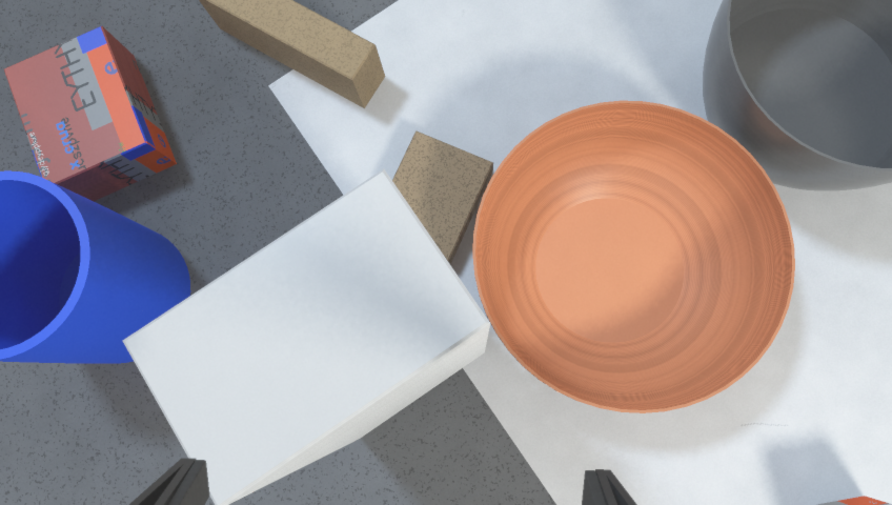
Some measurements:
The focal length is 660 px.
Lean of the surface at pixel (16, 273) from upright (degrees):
1
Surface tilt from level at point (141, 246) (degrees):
89
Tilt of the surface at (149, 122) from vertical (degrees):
0
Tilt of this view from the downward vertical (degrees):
11
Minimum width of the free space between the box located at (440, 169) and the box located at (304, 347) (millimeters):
9
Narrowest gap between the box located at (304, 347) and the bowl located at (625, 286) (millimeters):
8
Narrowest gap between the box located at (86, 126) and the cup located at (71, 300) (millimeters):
18
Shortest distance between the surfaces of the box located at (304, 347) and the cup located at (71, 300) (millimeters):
74
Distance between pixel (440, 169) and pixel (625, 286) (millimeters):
116
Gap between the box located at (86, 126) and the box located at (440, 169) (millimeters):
121
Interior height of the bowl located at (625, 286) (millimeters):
53
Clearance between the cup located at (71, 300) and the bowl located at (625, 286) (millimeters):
155
